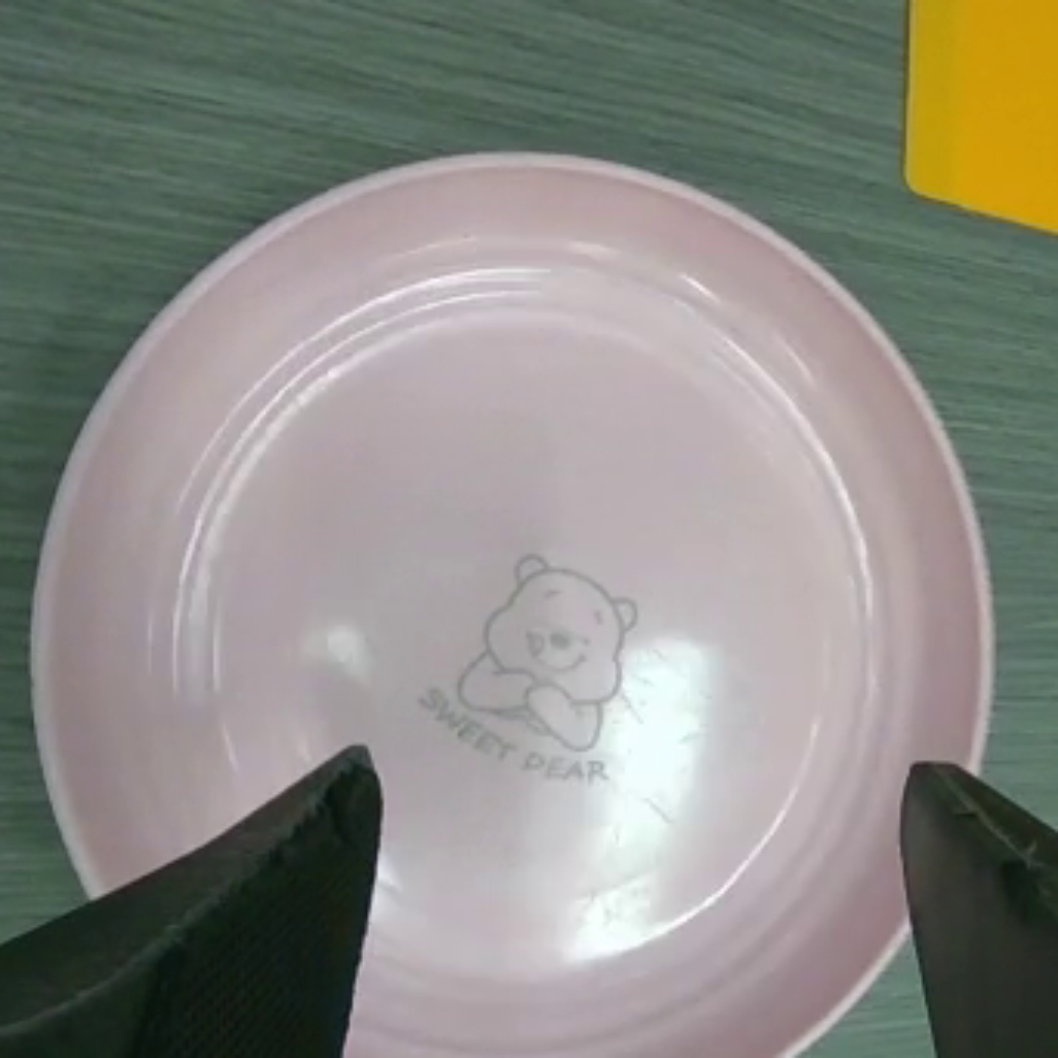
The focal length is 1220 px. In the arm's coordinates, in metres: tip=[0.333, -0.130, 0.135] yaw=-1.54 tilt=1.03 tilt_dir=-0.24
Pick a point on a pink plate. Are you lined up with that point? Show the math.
Pink plate: at (515, 657)
Where the gripper would land if lowered straight down: (428, 766)
Error right in the picture ≈ 0.018 m
Error up in the picture ≈ 0.022 m
Picture right, in the arm's axes = (cos(yaw), sin(yaw)) = (cos(-1.54), sin(-1.54)) = (0.031, -1.000)
Picture up, in the arm's axes = (-sin(yaw), cos(yaw)) = (1.000, 0.031)
Move = error right · picture right + error up · picture up = 0.018 · (0.031, -1.000) + 0.022 · (1.000, 0.031) = (0.023, -0.017) m
New position = tip + move = (0.333, -0.130) + (0.023, -0.017) = (0.356, -0.147) m
Distance to move = √(0.023² + (-0.017)²) = 0.029 m
Lined up (within 0.02 m)? 0.029 ≥ 0.02, so no
